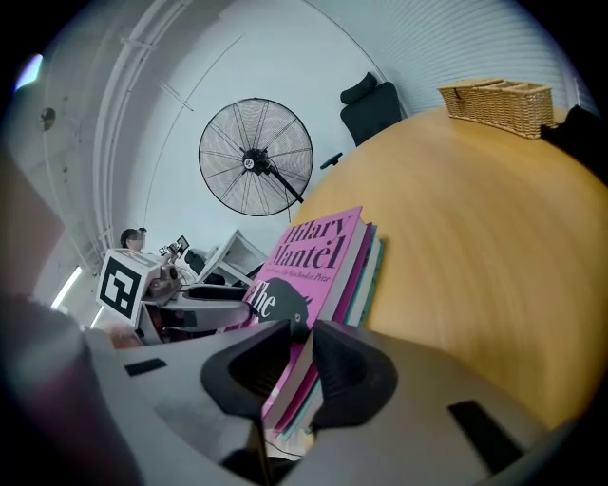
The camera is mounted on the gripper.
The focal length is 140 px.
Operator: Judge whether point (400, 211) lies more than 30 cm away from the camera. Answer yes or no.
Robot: no
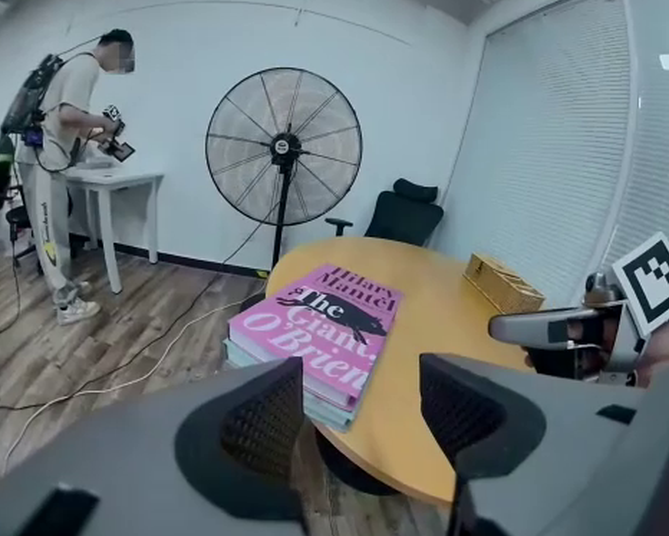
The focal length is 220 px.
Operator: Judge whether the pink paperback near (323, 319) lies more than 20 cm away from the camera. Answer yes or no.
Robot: yes
